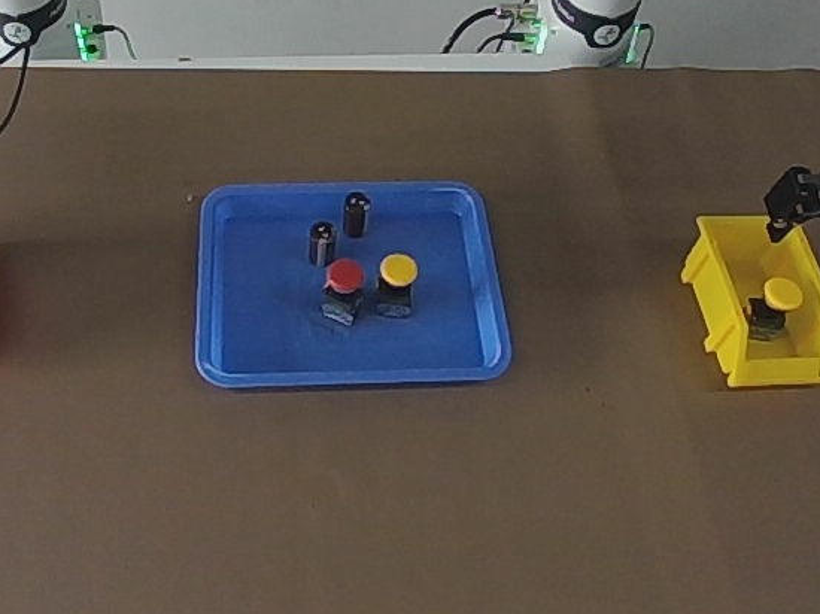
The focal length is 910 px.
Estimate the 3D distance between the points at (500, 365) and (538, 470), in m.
0.114
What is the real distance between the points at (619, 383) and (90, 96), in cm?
74.8
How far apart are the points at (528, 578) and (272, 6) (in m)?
1.395
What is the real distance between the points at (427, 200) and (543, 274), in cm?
16.2
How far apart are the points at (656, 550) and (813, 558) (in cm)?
14.9
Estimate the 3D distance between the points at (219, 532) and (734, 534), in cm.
49.5
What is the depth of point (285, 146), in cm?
116.9
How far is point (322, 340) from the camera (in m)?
0.999
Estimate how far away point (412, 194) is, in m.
1.103
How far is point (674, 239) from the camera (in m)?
1.083
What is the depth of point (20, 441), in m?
0.927
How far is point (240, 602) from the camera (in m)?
0.840
